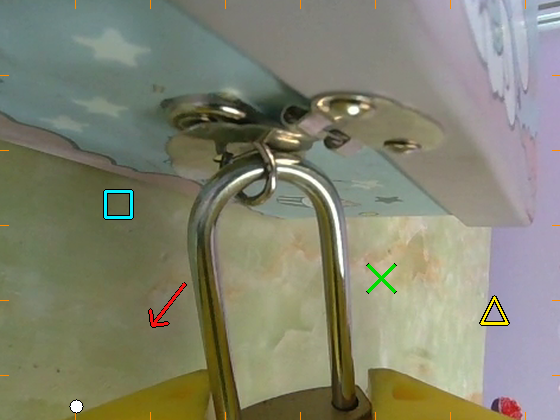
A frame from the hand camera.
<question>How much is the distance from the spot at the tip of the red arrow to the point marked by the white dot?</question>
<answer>24 mm</answer>
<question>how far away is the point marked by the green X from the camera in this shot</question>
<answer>238 mm</answer>
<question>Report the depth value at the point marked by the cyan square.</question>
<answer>102 mm</answer>
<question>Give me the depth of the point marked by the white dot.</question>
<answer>93 mm</answer>
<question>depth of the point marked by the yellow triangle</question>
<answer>577 mm</answer>
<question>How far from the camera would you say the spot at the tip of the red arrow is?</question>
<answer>110 mm</answer>
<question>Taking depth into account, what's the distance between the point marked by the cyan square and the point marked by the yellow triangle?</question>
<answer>578 mm</answer>
